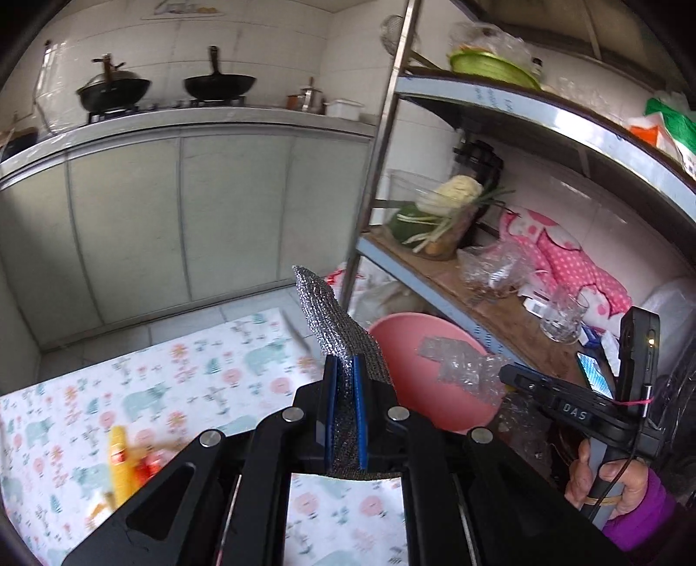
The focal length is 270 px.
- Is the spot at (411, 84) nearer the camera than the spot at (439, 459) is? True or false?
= false
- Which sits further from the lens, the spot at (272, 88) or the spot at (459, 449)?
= spot at (272, 88)
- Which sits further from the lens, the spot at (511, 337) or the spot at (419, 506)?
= spot at (511, 337)
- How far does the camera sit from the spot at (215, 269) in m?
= 0.938
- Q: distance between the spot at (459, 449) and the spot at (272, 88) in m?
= 1.576
